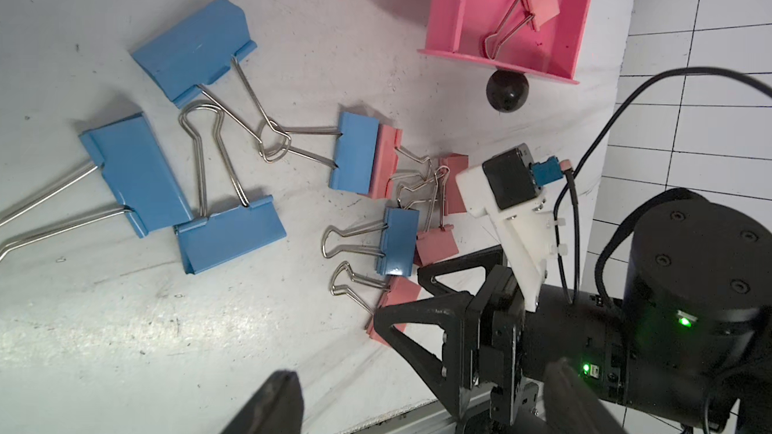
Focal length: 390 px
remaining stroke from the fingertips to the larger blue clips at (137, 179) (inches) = 3.7
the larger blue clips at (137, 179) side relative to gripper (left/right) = left
